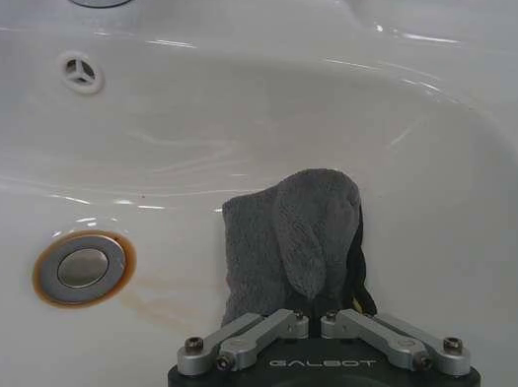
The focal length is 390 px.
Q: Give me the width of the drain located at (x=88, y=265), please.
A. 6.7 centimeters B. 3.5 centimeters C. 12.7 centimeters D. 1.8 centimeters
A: A
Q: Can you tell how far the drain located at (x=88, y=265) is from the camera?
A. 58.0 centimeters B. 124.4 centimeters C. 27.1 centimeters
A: C
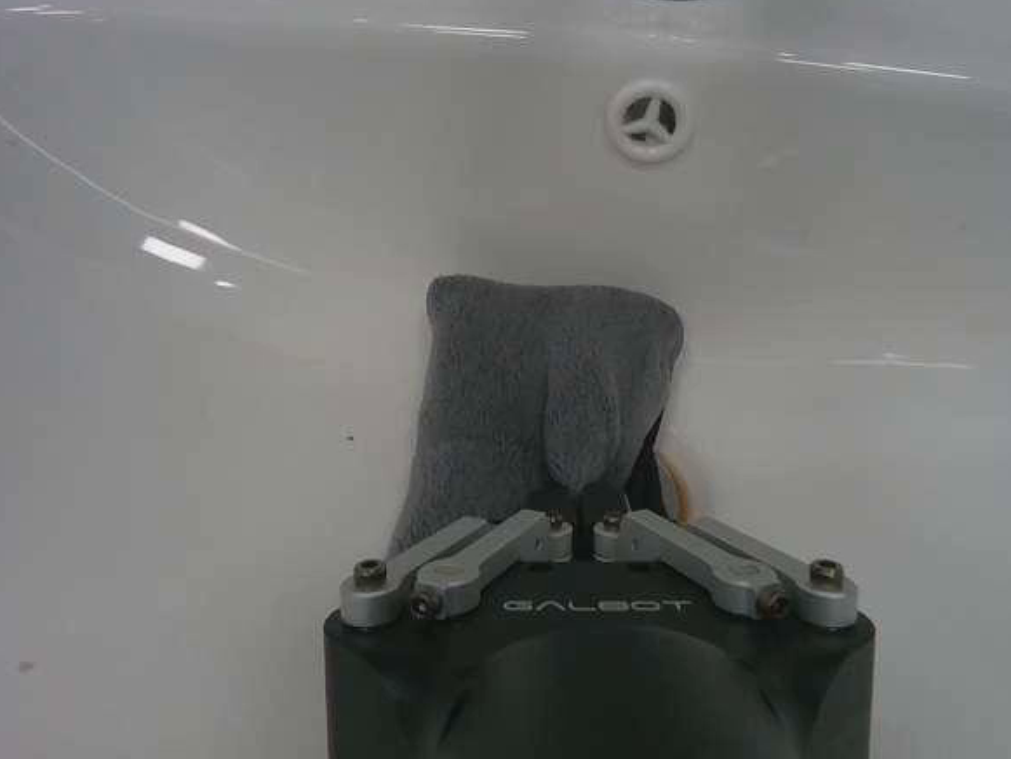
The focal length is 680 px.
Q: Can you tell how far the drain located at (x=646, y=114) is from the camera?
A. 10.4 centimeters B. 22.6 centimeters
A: B
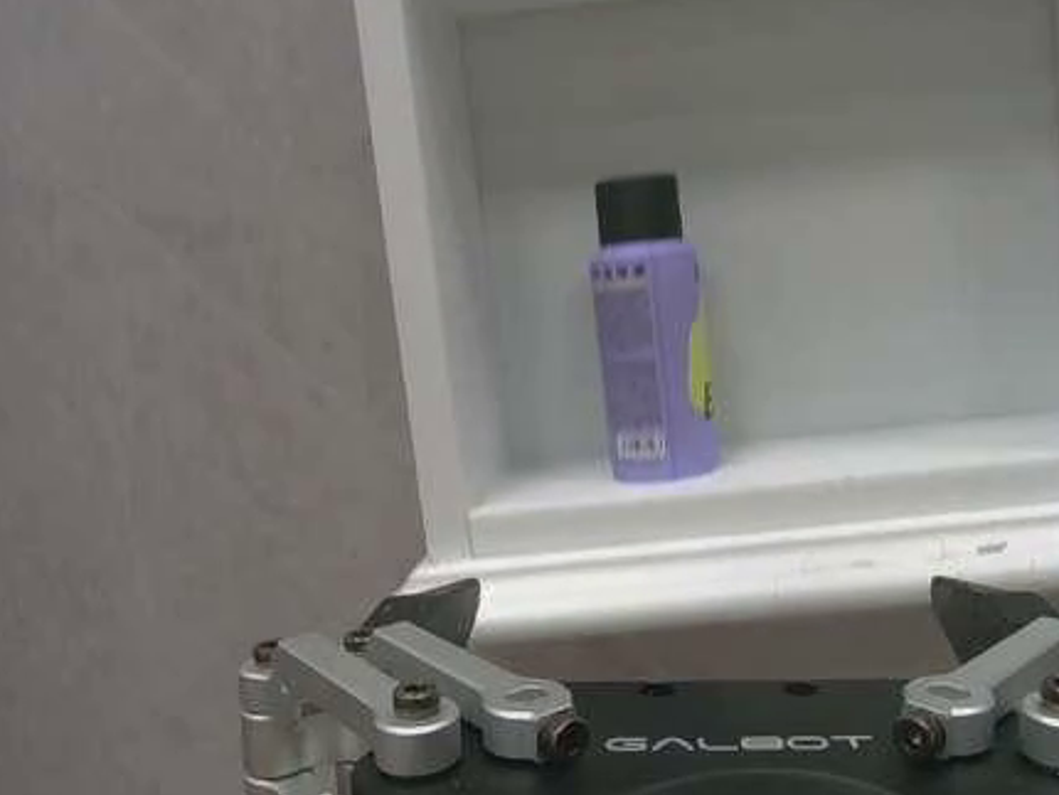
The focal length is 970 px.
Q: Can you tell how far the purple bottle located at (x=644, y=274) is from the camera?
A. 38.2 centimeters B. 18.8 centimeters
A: A
